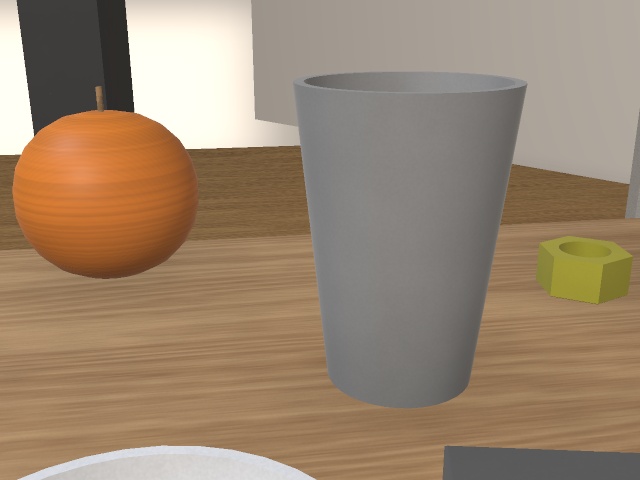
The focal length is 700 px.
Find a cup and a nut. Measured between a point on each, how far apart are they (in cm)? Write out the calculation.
Cup: pixel (405, 222), depth ≈ 18.3 cm
Nut: pixel (583, 271), depth ≈ 27.9 cm
Offset across the image ≈ 8.4 cm
Depth offset = 27.9 − 18.3 = 9.6 cm
Distance = √(offset across the image² + depth offset²) = √(8.4² + 9.6²) = 12.8 cm
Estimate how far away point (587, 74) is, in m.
3.452
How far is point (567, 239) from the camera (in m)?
0.305
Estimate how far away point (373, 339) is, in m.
0.200
